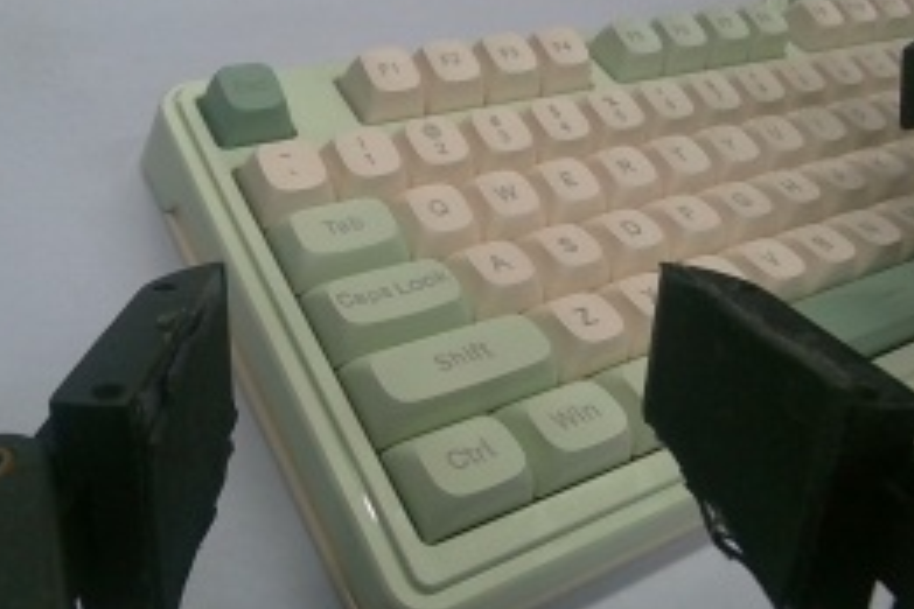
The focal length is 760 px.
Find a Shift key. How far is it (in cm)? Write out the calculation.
Pixel: (464, 369)
Opposite edges: (355, 409), (546, 339)
Size in the image = sqrt((546 - 355)^2 + (409 - 339)^2) = 203 px
True size ≈ 4.0 cm
Distance = focal length * true size / size in the image = 760 * 4.0 / 203 = 15.0 cm
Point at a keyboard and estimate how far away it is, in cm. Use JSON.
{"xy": [442, 194], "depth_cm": 17.3}
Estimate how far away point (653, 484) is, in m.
0.141
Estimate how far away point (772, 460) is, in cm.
7.8
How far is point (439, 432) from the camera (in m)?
0.133
